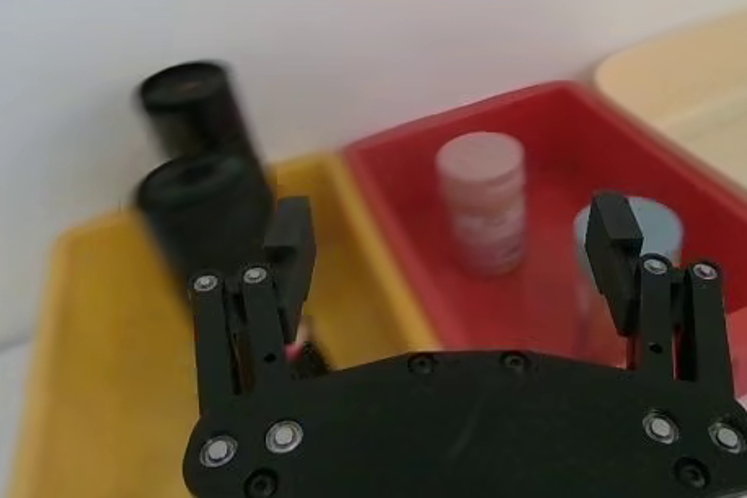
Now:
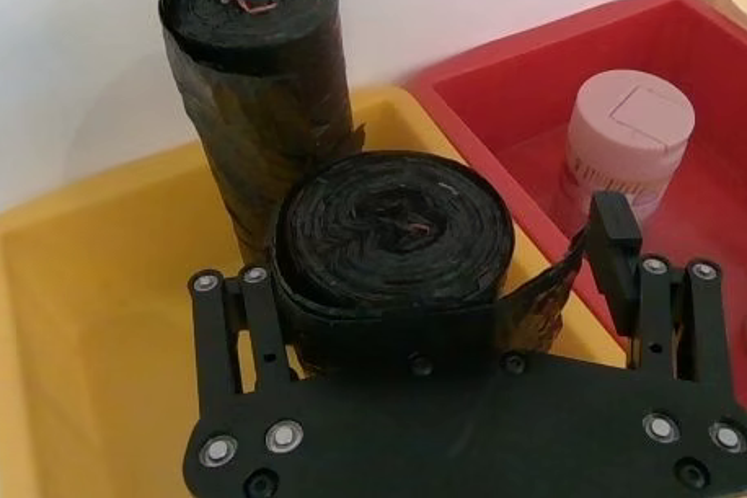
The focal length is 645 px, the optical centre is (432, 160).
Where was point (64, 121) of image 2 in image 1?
[106, 166]
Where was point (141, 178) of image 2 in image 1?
hidden
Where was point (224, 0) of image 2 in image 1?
[170, 86]
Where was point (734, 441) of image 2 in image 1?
on the gripper
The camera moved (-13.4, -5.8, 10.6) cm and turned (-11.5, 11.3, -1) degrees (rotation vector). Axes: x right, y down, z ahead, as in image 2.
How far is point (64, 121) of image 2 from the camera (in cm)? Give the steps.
Same point in image 1: (106, 166)
Lens distortion: small
With the camera's turn undone = (106, 166) rotated by (11.5, -11.3, 1) degrees = (-83, 18)
Shift in x = -83 - 64 = -147 px
Pixels from centre = -83 - 432 = -515 px
Depth = (focal length × move right - pixels from centre × move ahead) / shift = (645 × (-13.4) - (-515) × 10.6) / (-147) = (-8643 - (-5459)) / (-147) = -3184 / (-147) = 21.7 cm
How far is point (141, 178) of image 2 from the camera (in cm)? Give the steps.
Same point in image 1: hidden, so can't triangulate
Estimated depth ≈ 24.2 cm
